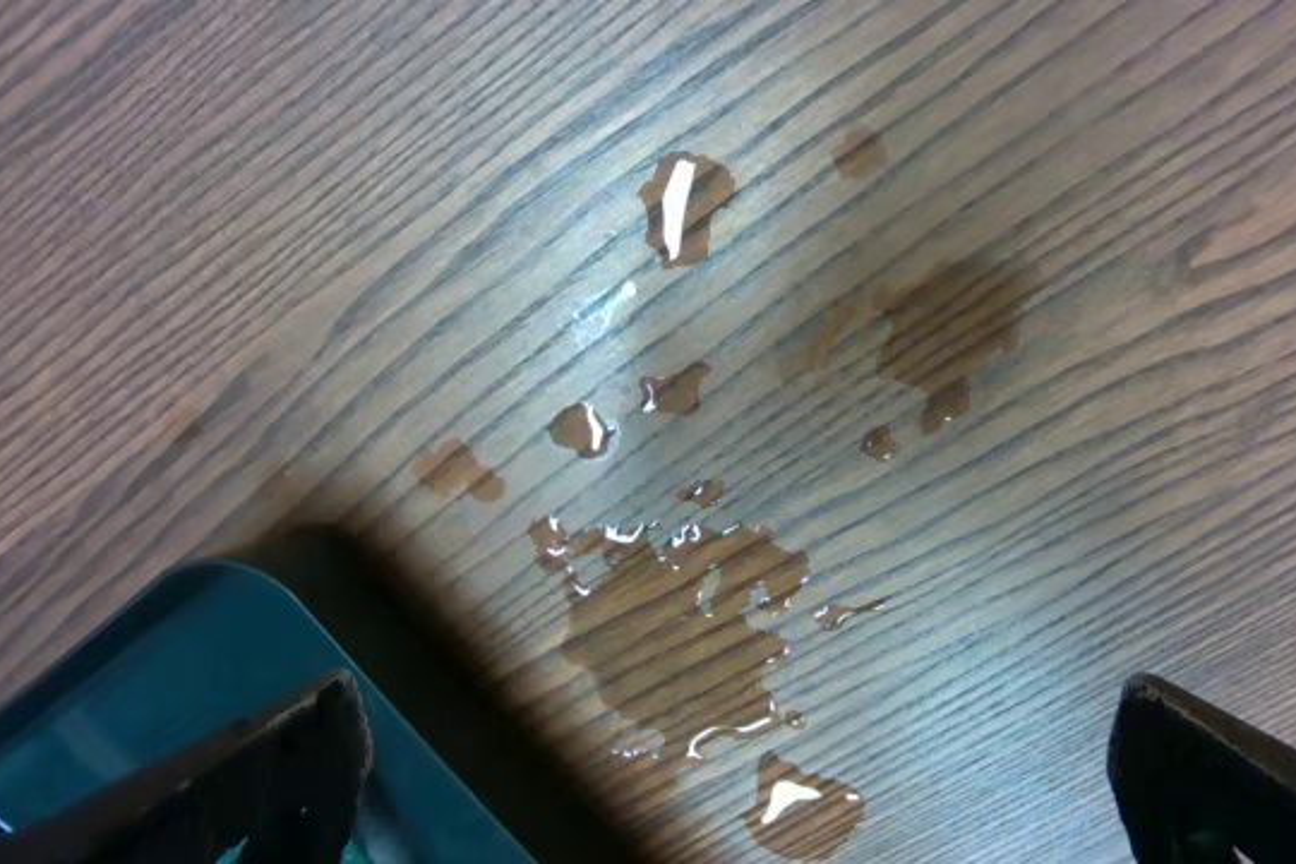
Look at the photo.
The width of the puddle at x=690, y=188 is 2.1 cm.
